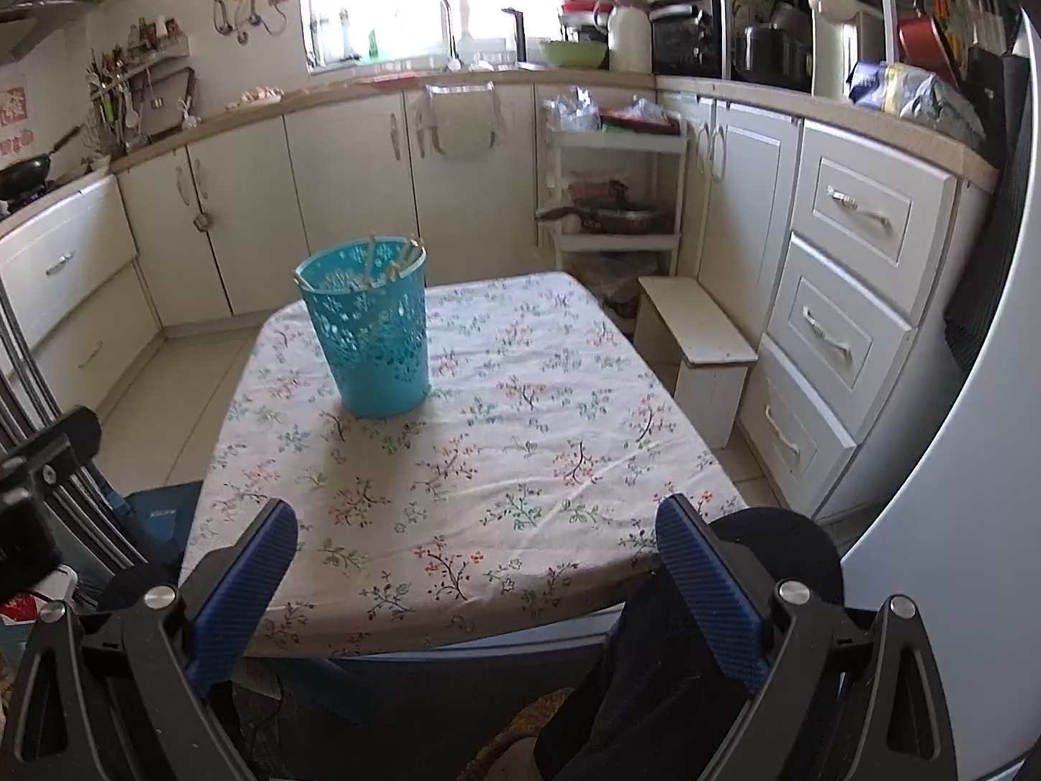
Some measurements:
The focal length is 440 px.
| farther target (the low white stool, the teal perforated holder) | the low white stool |
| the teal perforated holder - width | 11.1 cm |
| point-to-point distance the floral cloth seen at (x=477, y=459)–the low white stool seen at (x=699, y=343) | 65.3 cm |
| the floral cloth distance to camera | 41.5 cm |
